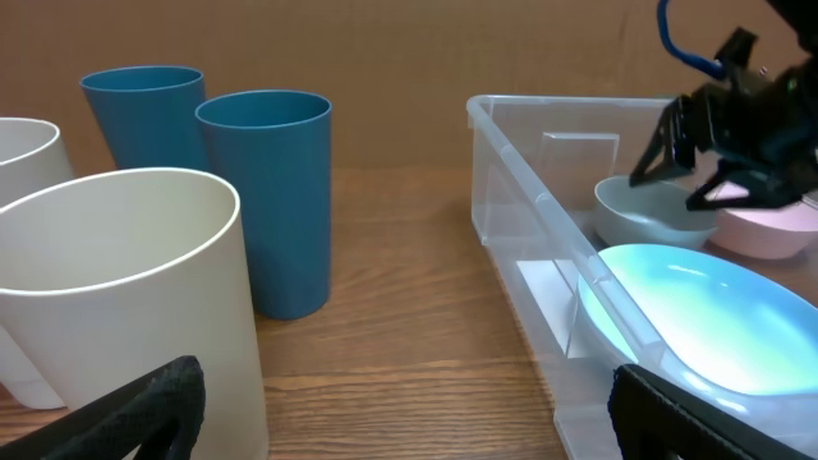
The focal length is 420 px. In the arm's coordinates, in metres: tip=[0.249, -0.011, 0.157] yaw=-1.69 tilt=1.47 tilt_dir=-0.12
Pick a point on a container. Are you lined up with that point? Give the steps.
Container: pixel (513, 166)
Going straight down, the gripper lands: below the image
Error right in the image: about 0.075 m
Error up in the image: about 0.209 m
Image right, in the arm's axes = (cos(yaw), sin(yaw)) = (cos(-1.69), sin(-1.69)) = (-0.119, -0.993)
Image up, in the arm's axes = (-sin(yaw), cos(yaw)) = (0.993, -0.119)
Move = error right * image right + error up * image up = 0.075 * (-0.119, -0.993) + 0.209 * (0.993, -0.119) = (0.199, -0.099) m
Target = tip + move = (0.249, -0.011) + (0.199, -0.099) = (0.448, -0.110) m
Distance to move = sqrt(0.199^2 + (-0.099)^2) = 0.222 m
Lined up (within 0.02 m)? 0.222 >= 0.02, so no
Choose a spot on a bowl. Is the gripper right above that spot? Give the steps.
Bowl: pixel (652, 210)
Going straight down, the gripper lands: below the image
Error right in the image: about 0.261 m
Error up in the image: about 0.317 m
Image right, in the arm's axes = (cos(yaw), sin(yaw)) = (cos(-1.69), sin(-1.69)) = (-0.119, -0.993)
Image up, in the arm's axes = (-sin(yaw), cos(yaw)) = (0.993, -0.119)
Move = error right * image right + error up * image up = 0.261 * (-0.119, -0.993) + 0.317 * (0.993, -0.119) = (0.284, -0.297) m
Target = tip + move = (0.249, -0.011) + (0.284, -0.297) = (0.533, -0.308) m
Distance to move = sqrt(0.284^2 + (-0.297)^2) = 0.411 m
Lined up (within 0.02 m)? 0.411 >= 0.02, so no
